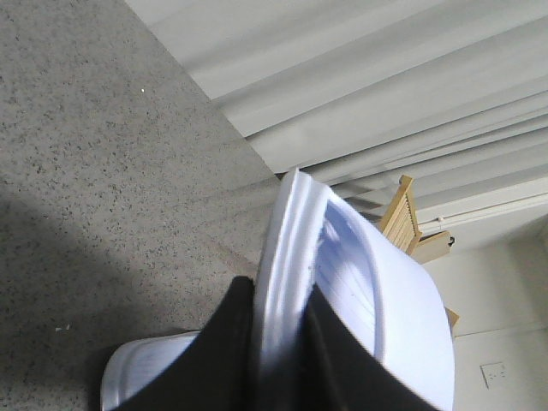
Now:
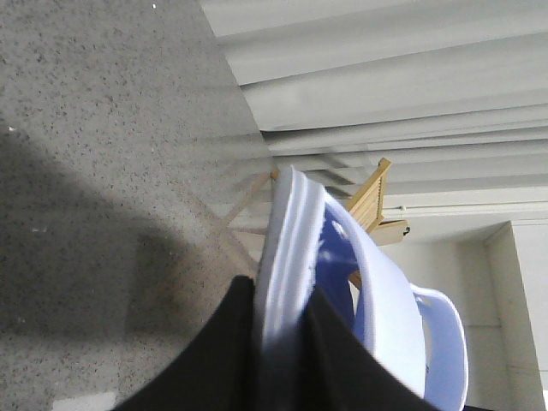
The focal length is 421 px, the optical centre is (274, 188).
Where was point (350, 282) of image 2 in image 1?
hidden
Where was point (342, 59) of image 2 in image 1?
[336, 93]
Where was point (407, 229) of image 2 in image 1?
[451, 240]
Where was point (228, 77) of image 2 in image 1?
[231, 133]
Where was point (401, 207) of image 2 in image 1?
[438, 219]
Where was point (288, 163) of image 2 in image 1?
hidden
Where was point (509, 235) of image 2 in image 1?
out of view
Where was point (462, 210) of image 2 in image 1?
[502, 209]
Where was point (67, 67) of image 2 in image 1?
[66, 168]
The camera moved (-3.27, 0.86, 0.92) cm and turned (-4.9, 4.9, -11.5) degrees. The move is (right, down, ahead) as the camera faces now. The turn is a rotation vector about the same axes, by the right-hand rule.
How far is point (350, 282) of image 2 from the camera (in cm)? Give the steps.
In image 1: hidden, so can't triangulate
Depth ≈ 16.9 cm
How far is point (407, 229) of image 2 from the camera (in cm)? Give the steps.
In image 1: (451, 240)
Lens distortion: small
Without the rotation = (451, 240) rotated by (4.9, -4.9, 11.5) degrees = (399, 232)
Disparity in x = 399 - 407 = -8 px, too small to triangulate
Depth ≈ 168.1 cm
